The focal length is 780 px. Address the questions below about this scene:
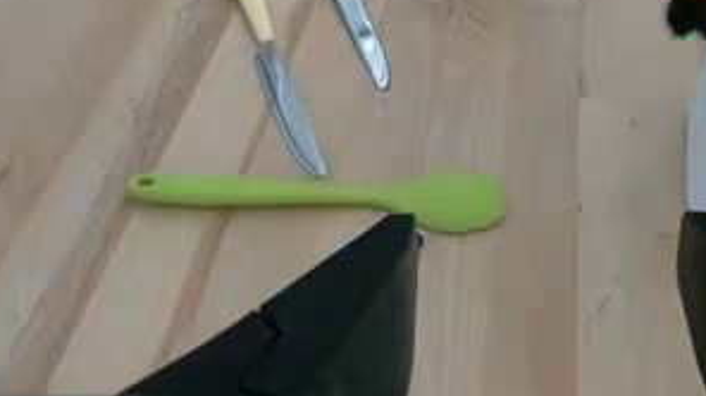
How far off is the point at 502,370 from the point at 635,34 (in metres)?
0.295

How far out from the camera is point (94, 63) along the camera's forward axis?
0.480m

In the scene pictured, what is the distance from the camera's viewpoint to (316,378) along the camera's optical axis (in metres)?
0.065

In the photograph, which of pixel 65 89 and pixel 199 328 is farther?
pixel 65 89

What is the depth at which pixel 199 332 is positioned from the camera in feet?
1.253

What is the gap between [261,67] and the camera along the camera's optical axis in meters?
0.488

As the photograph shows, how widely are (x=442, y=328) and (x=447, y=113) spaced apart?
0.146 meters

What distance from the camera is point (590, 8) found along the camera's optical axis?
1.828 feet

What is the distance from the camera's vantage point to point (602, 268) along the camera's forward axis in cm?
41.8

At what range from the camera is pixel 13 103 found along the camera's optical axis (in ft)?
1.495

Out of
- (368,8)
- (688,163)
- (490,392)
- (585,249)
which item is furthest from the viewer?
(368,8)

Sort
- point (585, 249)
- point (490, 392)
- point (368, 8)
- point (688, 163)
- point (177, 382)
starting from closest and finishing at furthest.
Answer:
point (177, 382)
point (490, 392)
point (585, 249)
point (688, 163)
point (368, 8)

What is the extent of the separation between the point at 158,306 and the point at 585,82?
0.303 m

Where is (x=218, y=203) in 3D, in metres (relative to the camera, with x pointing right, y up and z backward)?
(-0.068, -0.002, -0.420)

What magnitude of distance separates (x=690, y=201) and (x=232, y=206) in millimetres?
264

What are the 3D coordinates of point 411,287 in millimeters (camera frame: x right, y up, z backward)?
(8, -11, -98)

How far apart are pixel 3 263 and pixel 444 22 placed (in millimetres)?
304

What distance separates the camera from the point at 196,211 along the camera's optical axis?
0.422 metres

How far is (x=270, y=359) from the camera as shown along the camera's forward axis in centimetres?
6.8

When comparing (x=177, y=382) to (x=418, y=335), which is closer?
(x=177, y=382)

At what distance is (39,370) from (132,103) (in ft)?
0.527

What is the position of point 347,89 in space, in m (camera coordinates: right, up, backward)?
(-0.003, 0.068, -0.484)
